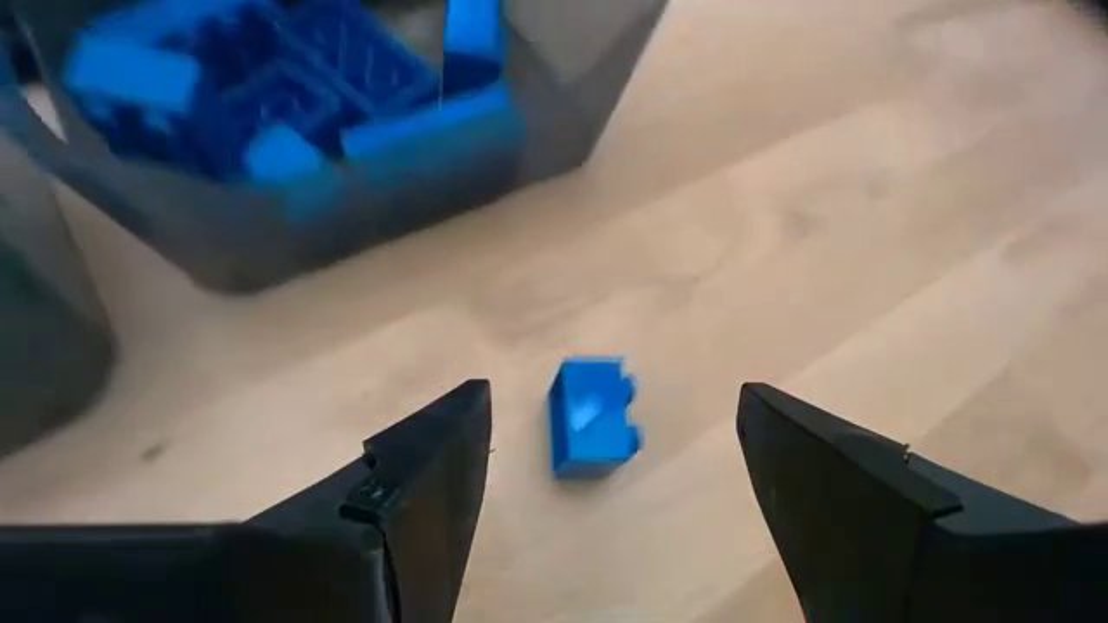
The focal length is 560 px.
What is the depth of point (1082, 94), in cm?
34.5
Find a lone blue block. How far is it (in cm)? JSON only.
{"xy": [591, 416], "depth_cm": 17.4}
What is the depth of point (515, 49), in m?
0.280
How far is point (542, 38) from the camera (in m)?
0.263
